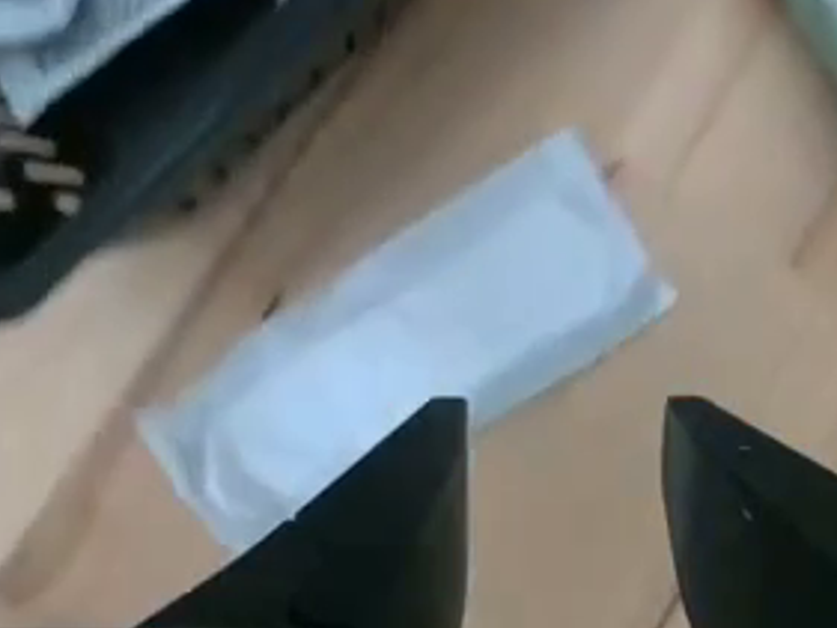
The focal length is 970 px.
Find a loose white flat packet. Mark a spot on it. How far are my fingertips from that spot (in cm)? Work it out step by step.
Where the fingertips would meet: at (572, 449), depth ≈ 11.0 cm
Loose white flat packet: at (403, 331), depth ≈ 15.6 cm
Ahead = object depth - fingertip depth = 15.6 - 11.0 = 4.6 cm
Right of the fingertips ≈ -2.3 cm
Down from the fingertips ≈ -1.1 cm
Total distance = √(ahead² + right² + down²) = √(4.6² + (-2.3)² + (-1.1)²) = 5.3 cm
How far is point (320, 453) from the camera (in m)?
0.15
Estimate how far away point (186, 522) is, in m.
0.16
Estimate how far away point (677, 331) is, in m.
0.15
